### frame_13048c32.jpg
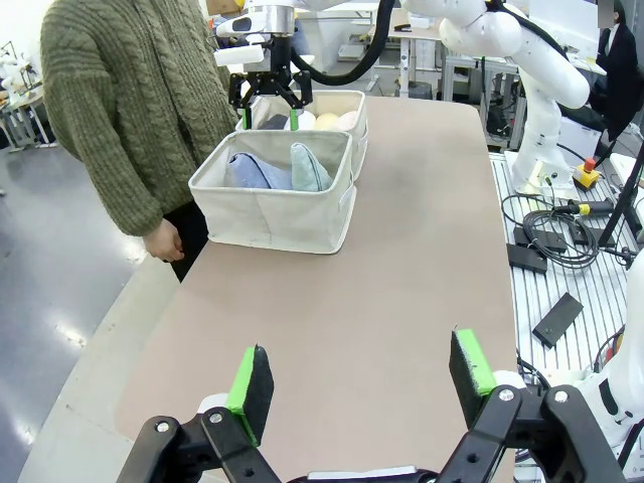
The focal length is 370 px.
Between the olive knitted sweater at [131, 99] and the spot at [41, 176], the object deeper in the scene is the spot at [41, 176].
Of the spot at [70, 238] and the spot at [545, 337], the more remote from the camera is the spot at [70, 238].
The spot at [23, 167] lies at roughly 3431 mm from the camera.
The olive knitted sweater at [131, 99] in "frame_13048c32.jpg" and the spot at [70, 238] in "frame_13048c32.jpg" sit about 2260 mm from each other.
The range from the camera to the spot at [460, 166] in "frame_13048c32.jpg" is 846 mm.
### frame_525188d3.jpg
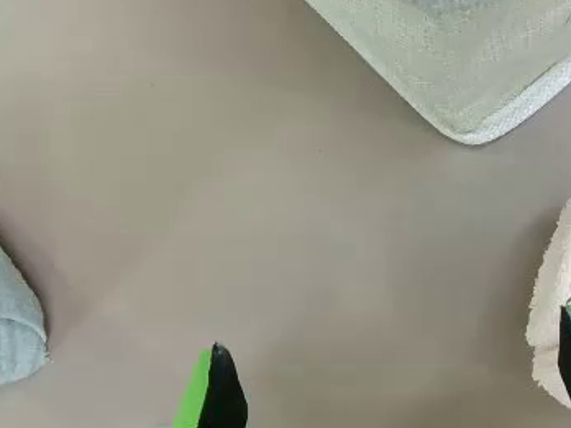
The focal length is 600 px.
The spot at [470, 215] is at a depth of 236 mm.
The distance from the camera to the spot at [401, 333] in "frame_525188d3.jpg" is 244 mm.
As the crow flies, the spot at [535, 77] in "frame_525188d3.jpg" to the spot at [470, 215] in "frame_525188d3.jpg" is 63 mm.
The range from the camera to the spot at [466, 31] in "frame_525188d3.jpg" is 125 mm.
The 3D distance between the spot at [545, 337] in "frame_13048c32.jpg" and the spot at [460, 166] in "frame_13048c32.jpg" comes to 454 mm.
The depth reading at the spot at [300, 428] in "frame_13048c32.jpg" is 453 mm.
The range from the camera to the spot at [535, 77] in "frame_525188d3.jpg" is 209 mm.
